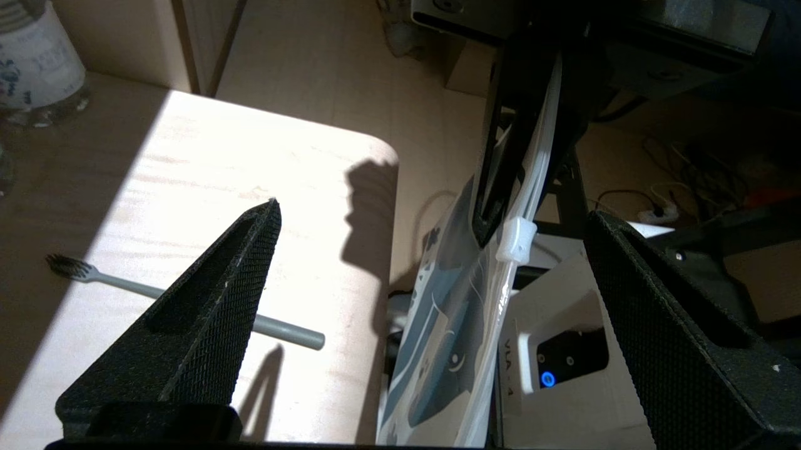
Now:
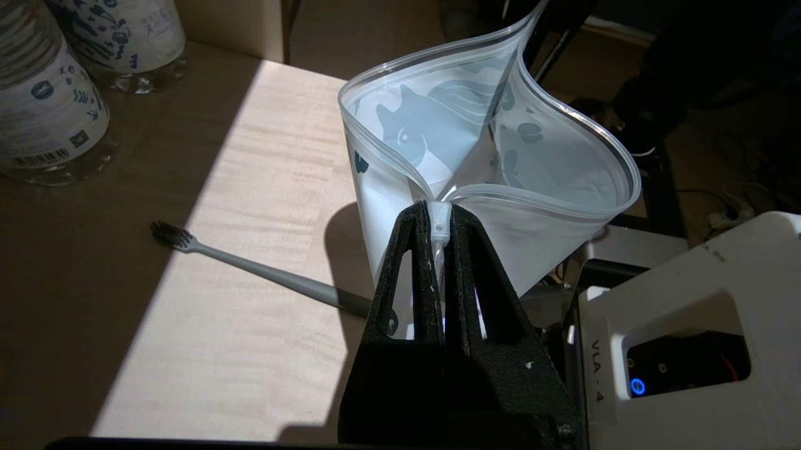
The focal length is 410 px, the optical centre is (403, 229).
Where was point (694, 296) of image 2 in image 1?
[574, 296]
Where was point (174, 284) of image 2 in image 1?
[73, 314]
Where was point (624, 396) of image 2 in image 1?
[528, 390]
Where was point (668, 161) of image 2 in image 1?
[578, 169]
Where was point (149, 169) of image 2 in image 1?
[49, 202]
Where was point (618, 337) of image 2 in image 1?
[524, 336]
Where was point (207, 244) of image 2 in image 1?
[107, 272]
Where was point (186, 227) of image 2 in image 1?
[86, 258]
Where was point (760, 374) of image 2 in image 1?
[614, 362]
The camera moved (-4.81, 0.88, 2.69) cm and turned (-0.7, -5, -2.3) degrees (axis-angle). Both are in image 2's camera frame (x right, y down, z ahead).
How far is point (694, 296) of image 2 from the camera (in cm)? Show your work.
Match in image 1: (574, 296)
Lens distortion: small
With the camera's turn undone = (574, 296) rotated by (0.7, 5, 2.3) degrees = (614, 301)
Disparity in x = 614 - 694 = -80 px
Pixels from centre = 614 - 403 = 211 px
Depth = (focal length · move right - pixels from centre · move ahead) / disparity = (410 · (-4.81) - 211 · 2.69) / (-80) = (-1972.1 - 567.59) / (-80) = -2539.69 / (-80) = 31.7 cm
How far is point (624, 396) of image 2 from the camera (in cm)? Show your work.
Match in image 1: (528, 390)
Lens distortion: small
With the camera's turn undone = (528, 390) rotated by (0.7, 5, 2.3) degrees = (561, 395)
Disparity in x = 561 - 624 = -63 px
Pixels from centre = 561 - 403 = 158 px
Depth = (focal length · move right - pixels from centre · move ahead) / disparity = (410 · (-4.81) - 158 · 2.69) / (-63) = (-1972.1 - 425.02) / (-63) = -2397.12 / (-63) = 38.0 cm
